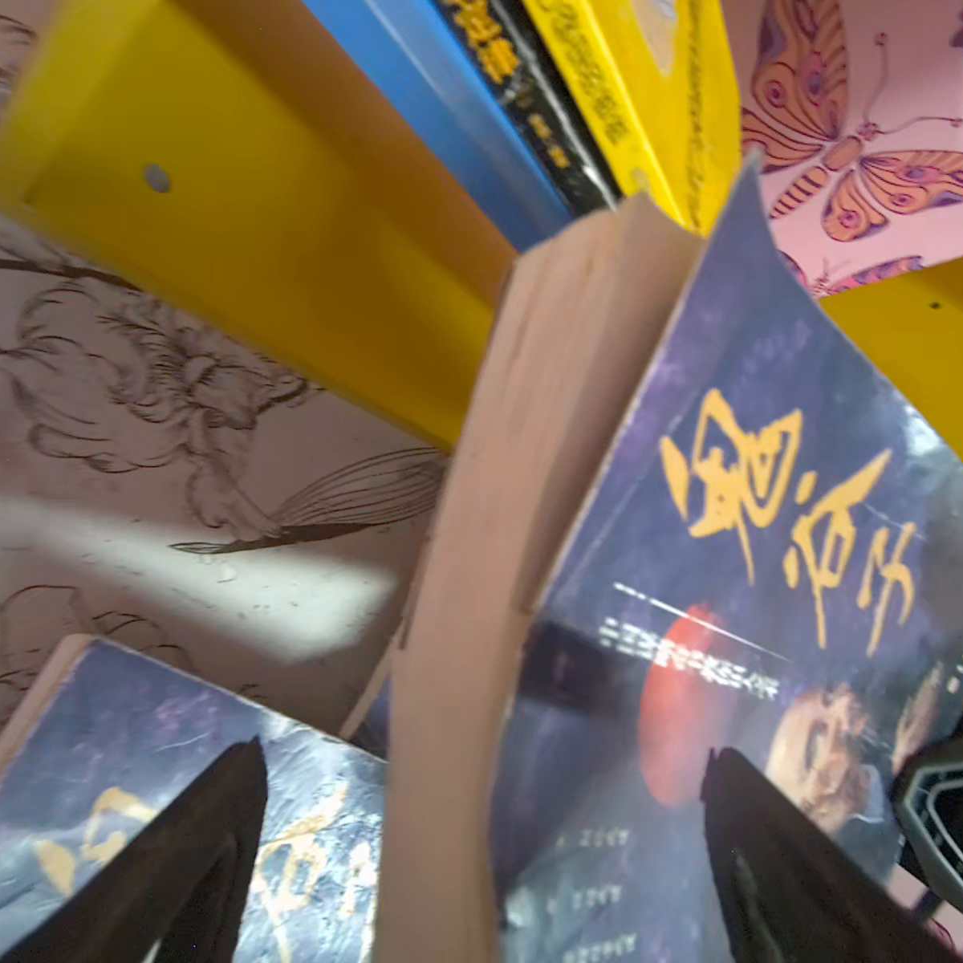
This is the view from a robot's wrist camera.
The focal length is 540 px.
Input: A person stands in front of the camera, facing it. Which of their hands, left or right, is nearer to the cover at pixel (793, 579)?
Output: left
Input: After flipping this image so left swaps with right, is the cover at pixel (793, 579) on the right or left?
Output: left
